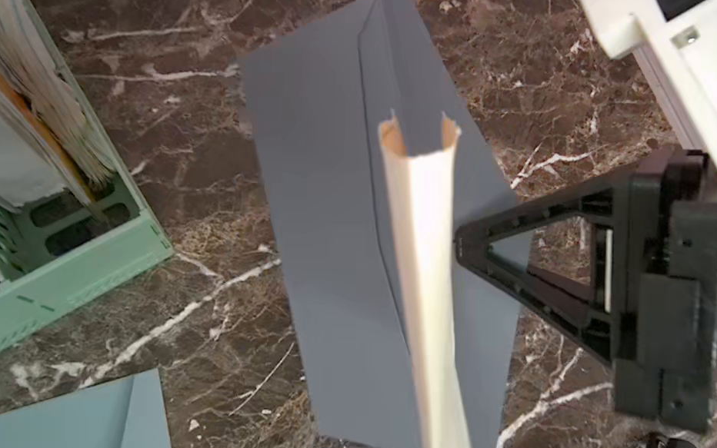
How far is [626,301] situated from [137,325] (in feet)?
1.186

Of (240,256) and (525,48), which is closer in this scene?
(240,256)

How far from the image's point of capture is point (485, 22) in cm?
54.6

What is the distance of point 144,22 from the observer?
1.584ft

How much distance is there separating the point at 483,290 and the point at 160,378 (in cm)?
28.8

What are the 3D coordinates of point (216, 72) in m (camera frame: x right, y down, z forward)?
(-0.121, -0.126, 0.480)

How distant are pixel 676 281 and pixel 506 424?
13.49 inches

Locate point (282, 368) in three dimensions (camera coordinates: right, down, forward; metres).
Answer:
(-0.056, 0.106, 0.423)

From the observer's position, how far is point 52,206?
43.0cm

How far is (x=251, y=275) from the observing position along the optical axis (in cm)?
43.9

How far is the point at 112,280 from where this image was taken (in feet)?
1.344

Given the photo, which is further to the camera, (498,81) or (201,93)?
(498,81)

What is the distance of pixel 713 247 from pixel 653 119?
509 millimetres

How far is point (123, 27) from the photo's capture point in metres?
0.479

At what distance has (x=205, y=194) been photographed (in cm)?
45.0

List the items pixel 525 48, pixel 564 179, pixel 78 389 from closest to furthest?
pixel 78 389
pixel 564 179
pixel 525 48

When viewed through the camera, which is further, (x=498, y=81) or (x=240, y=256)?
(x=498, y=81)

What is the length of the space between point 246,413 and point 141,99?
0.841 feet

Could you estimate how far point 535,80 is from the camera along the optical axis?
537 millimetres

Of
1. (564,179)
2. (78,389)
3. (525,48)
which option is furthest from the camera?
(525,48)

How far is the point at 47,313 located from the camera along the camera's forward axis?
0.393 m

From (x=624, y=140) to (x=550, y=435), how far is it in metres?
0.308

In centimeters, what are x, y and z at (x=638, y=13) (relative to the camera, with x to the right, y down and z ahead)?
(8.0, -5.7, 13.6)
